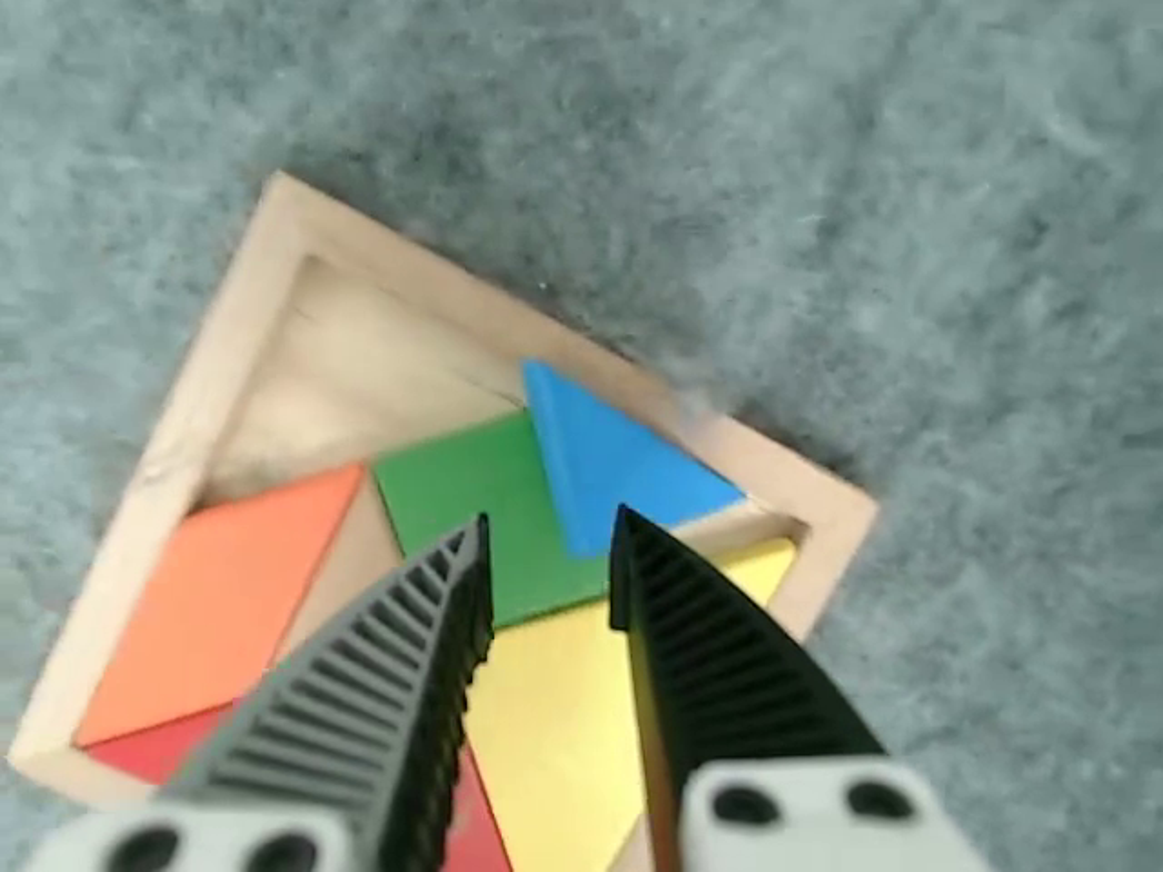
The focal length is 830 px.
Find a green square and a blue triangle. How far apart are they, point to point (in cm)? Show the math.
Green square: pixel (446, 480), depth ≈ 14.5 cm
Blue triangle: pixel (604, 462), depth ≈ 14.4 cm
Offset across the image ≈ 2.8 cm
Depth offset = 14.5 - 14.4 = 0.1 cm
Total distance = √(offset across the image² + depth offset²) = √(2.8² + 0.1²) = 2.8 cm
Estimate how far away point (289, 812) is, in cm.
7.3
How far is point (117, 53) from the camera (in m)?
0.140
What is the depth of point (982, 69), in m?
0.143
